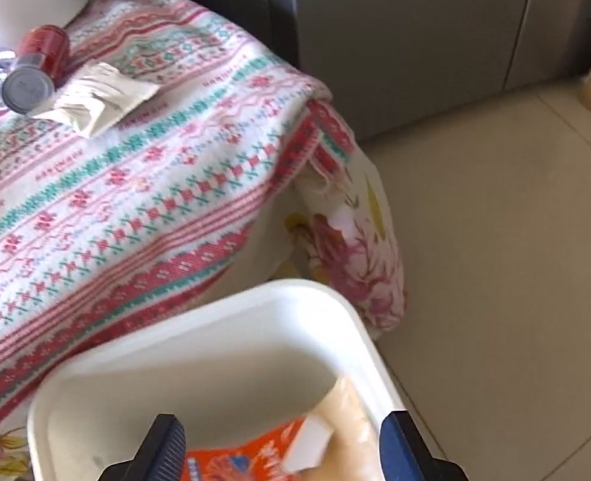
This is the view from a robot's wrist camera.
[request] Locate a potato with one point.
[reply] potato not visible
